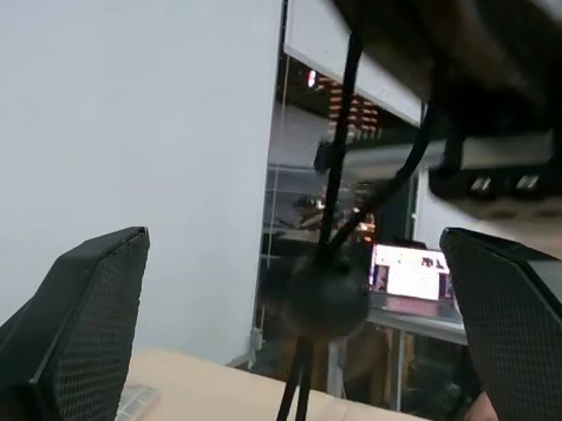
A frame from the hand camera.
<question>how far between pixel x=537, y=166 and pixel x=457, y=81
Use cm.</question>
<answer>About 2.7 cm</answer>
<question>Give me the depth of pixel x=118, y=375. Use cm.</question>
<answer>About 8.2 cm</answer>
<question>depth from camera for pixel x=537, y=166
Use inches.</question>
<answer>About 4.4 in</answer>
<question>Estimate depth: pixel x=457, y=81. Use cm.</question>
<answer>About 10.7 cm</answer>
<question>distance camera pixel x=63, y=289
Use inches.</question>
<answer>About 2.7 in</answer>
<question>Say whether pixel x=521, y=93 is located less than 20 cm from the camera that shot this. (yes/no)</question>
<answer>Yes</answer>
